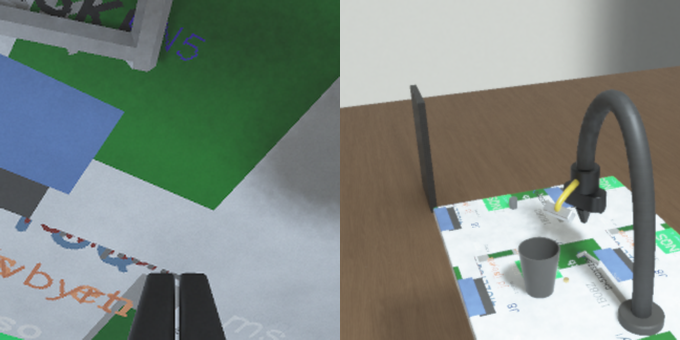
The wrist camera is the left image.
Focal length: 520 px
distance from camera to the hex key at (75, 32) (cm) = 15
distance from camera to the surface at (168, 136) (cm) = 18
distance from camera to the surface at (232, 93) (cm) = 17
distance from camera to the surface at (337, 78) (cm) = 17
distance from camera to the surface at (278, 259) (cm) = 23
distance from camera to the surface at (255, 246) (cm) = 22
